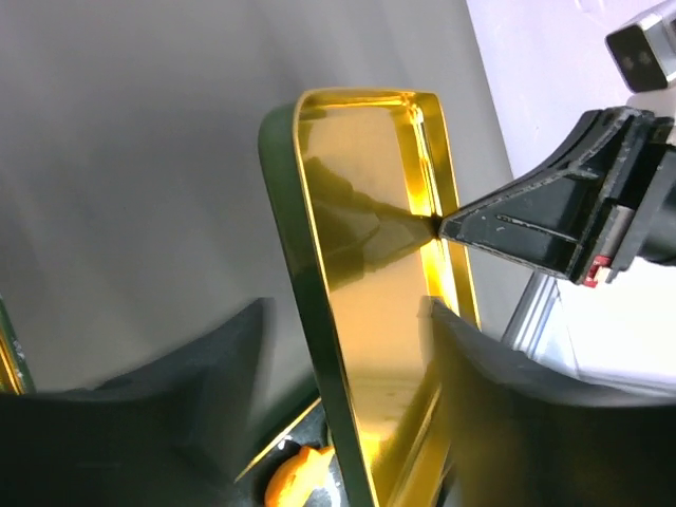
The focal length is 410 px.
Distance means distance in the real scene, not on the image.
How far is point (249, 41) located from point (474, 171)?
1.147 ft

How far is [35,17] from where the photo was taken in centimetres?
19.3

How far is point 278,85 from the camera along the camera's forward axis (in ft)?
0.98

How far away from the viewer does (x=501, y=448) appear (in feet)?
0.23

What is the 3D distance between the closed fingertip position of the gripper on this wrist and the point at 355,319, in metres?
0.03

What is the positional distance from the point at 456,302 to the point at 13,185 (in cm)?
25.2

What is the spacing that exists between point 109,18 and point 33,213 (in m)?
0.11

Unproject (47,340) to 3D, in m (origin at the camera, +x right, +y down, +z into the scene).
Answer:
(-0.141, 0.041, 0.193)

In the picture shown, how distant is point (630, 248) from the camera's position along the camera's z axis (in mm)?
224

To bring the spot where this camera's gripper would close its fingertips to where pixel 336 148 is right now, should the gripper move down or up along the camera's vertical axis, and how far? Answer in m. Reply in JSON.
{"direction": "up", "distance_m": 0.066}

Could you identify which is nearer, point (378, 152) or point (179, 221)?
point (378, 152)

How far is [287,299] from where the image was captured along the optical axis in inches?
11.88

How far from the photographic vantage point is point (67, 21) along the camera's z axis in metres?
0.20

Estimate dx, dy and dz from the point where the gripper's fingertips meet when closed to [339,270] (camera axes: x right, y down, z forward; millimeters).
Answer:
(-3, -12, 25)

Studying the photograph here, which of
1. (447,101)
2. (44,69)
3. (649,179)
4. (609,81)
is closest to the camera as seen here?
(44,69)

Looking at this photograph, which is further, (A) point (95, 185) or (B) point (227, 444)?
(A) point (95, 185)

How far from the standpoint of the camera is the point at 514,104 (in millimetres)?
609

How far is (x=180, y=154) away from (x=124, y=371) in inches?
4.94

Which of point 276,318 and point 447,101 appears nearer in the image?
point 276,318

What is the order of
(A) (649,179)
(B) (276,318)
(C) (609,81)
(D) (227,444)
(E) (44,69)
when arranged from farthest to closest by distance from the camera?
(C) (609,81) > (B) (276,318) > (A) (649,179) > (E) (44,69) > (D) (227,444)

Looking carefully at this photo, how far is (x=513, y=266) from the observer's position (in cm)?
62.9

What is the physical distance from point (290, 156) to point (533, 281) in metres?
0.67

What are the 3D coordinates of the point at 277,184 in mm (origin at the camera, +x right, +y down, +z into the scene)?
(-20, -21, 126)

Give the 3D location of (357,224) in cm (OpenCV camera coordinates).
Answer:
(0.7, -1.4, 19.2)

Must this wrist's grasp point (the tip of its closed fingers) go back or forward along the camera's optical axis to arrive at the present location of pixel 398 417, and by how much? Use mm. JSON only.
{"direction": "forward", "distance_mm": 49}

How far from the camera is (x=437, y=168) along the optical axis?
0.847 ft

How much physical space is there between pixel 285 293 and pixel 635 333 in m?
0.72
